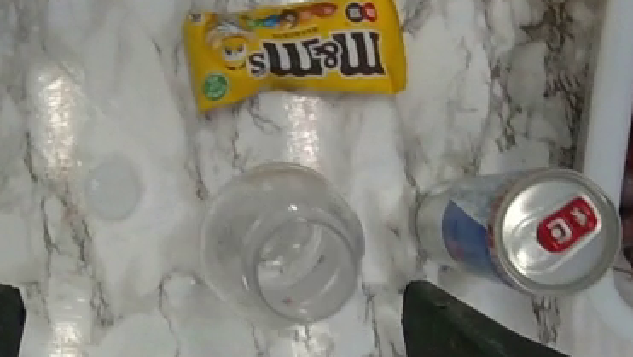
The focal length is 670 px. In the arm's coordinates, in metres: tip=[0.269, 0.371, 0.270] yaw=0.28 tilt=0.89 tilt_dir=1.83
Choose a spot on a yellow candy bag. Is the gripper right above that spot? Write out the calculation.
Yellow candy bag: pixel (340, 43)
Going straight down, the gripper lands at: (218, 252)
Offset right in the picture: about 0.070 m
Offset up in the picture: about 0.117 m
Picture right, in the arm's axes = (cos(yaw), sin(yaw)) = (cos(0.28), sin(0.28)) = (0.961, 0.276)
Picture up, in the arm's axes = (-sin(yaw), cos(yaw)) = (-0.276, 0.961)
Move = offset right * picture right + offset up * picture up = 0.070 * (0.961, 0.276) + 0.117 * (-0.276, 0.961) = (0.035, 0.132) m
Goal = tip + move = (0.269, 0.371) + (0.035, 0.132) = (0.304, 0.503) m
Distance to move = sqrt(0.035^2 + 0.132^2) = 0.137 m
Lined up (within 0.02 m)? 0.137 >= 0.02, so no
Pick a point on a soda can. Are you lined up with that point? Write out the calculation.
Soda can: pixel (536, 231)
Going straight down, the gripper lands at: (218, 252)
Offset right in the picture: about 0.130 m
Offset up in the picture: about 0.013 m
Picture right, in the arm's axes = (cos(yaw), sin(yaw)) = (cos(0.28), sin(0.28)) = (0.961, 0.276)
Picture up, in the arm's axes = (-sin(yaw), cos(yaw)) = (-0.276, 0.961)
Move = offset right * picture right + offset up * picture up = 0.130 * (0.961, 0.276) + 0.013 * (-0.276, 0.961) = (0.121, 0.048) m
Goal = tip + move = (0.269, 0.371) + (0.121, 0.048) = (0.390, 0.419) m
Distance to move = sqrt(0.121^2 + 0.048^2) = 0.130 m
Lined up (within 0.02 m)? 0.130 >= 0.02, so no
